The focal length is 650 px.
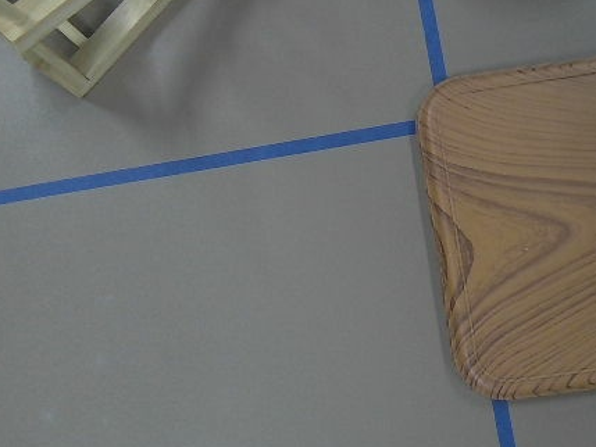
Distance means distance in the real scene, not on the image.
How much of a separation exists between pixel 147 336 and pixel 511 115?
0.943 feet

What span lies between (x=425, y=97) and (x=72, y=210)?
258mm

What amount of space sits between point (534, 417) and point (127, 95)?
0.355 m

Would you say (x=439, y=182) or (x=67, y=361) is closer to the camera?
(x=439, y=182)

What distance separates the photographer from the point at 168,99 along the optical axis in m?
0.464

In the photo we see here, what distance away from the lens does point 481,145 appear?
42.2cm

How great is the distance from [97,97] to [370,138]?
197 mm

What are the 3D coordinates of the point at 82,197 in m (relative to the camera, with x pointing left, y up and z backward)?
(0.151, 0.018, -0.465)

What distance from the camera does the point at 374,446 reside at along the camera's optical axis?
0.424 meters

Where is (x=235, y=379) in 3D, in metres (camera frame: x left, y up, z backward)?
(0.042, -0.105, -0.439)

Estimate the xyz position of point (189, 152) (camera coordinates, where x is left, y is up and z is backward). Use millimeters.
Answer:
(76, 50, -458)

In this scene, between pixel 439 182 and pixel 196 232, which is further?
pixel 196 232

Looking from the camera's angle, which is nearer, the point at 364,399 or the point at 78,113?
the point at 364,399

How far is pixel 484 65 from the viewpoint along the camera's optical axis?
438 millimetres

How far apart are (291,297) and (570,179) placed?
0.659 feet

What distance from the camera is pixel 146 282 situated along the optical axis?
1.486 feet

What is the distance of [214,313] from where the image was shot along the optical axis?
44.5cm

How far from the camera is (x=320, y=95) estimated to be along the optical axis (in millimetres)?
451

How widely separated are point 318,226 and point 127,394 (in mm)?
172

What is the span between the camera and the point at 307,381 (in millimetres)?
433

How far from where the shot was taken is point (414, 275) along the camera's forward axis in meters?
0.431
